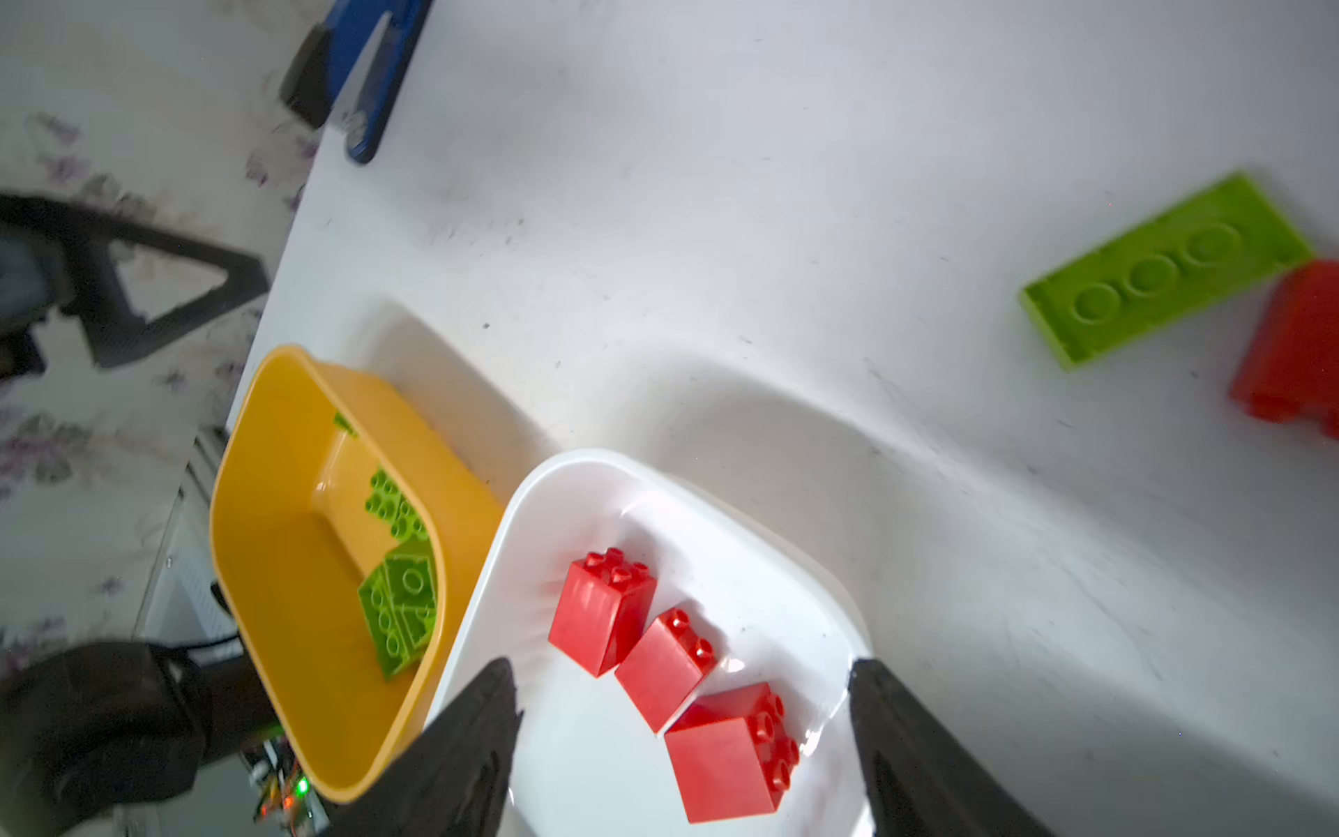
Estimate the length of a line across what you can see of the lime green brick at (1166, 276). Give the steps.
True size ≈ 3.0 cm
Opposite edges: (1141, 226), (1185, 314)
Size in pixels = √((1185 - 1141)² + (314 - 226)²) = 98 px
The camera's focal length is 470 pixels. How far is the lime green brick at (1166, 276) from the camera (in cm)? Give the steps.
Depth = focal length × true size / size in pixels = 470 × 3.0 / 98 = 14.4 cm
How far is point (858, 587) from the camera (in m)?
0.194
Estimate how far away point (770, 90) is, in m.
0.233
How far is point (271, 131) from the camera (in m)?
0.460
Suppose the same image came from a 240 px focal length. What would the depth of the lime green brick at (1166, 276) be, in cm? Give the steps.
Depth = focal length × true size / size in pixels = 240 × 3.0 / 98 = 7.3 cm
